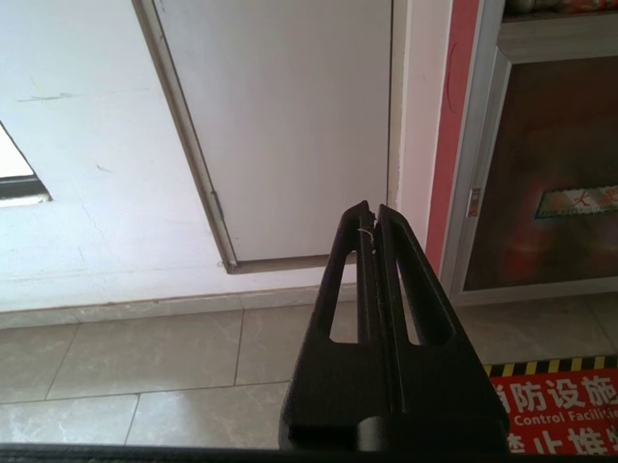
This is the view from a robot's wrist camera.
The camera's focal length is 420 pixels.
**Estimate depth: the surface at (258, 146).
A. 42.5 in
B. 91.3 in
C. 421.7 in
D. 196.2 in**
A

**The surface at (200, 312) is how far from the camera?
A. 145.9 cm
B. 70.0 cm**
A

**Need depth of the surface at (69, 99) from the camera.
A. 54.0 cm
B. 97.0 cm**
B

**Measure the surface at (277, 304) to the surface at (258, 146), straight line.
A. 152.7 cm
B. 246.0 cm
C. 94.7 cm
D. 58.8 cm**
D

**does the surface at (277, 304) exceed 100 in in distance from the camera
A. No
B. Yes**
A

